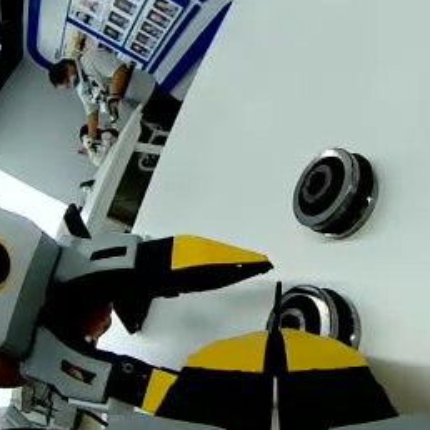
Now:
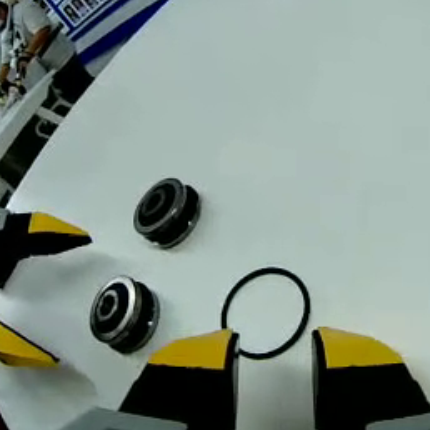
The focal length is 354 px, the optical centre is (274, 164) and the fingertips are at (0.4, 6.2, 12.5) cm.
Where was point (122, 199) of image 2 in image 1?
[271, 198]
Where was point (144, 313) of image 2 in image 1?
[343, 327]
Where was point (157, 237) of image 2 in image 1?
[332, 226]
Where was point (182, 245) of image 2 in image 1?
[366, 228]
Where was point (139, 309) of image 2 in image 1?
[336, 324]
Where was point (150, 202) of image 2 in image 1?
[313, 184]
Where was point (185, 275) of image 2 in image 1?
[380, 264]
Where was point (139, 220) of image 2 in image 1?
[302, 211]
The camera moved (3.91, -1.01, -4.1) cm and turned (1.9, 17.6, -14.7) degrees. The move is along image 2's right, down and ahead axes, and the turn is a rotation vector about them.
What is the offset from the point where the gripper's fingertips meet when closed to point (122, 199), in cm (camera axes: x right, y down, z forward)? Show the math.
Match in image 1: (271, 198)
Lens distortion: too large to triangulate
Depth by eye ≈ 27.3 cm
Right of the camera ≈ -12.6 cm
Down from the camera ≈ 2.8 cm
Offset = (right, down, depth) - fingertips = (-12.6, 2.8, 27.3) - (0.4, 6.2, 12.5) = (-13.0, -3.4, 14.8) cm
Would the fingertips close on that exact spot? no
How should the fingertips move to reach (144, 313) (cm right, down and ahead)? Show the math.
Match in image 1: (343, 327)
Lens distortion: too large to triangulate
Depth by eye ≈ 16.5 cm
Right of the camera ≈ -6.8 cm
Down from the camera ≈ 7.8 cm
Offset = (right, down, depth) - fingertips = (-6.8, 7.8, 16.5) - (0.4, 6.2, 12.5) = (-7.2, 1.6, 4.0) cm
Would the fingertips close on that exact spot? no
